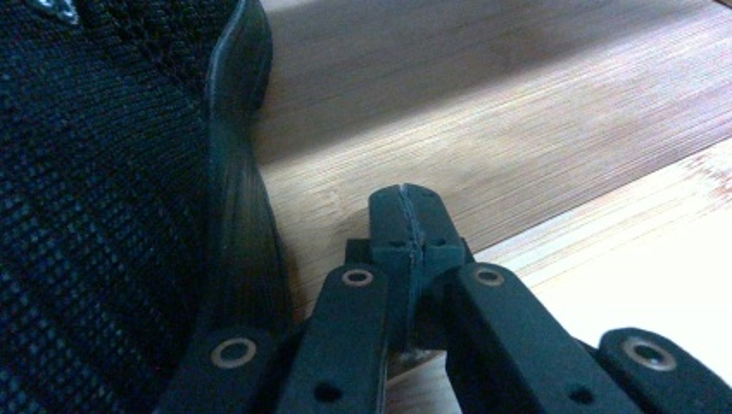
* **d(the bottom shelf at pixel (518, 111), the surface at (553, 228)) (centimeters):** 5.1
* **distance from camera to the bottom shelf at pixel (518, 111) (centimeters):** 14.3
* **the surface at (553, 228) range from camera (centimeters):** 11.6
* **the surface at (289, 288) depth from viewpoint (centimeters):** 9.9
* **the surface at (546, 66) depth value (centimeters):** 15.5
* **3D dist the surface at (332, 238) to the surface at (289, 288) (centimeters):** 2.4
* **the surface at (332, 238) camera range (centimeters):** 11.7
